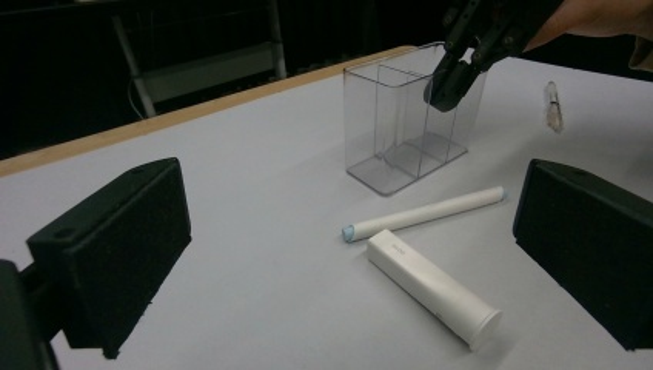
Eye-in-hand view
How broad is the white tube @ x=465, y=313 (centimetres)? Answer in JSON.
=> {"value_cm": 2.3}
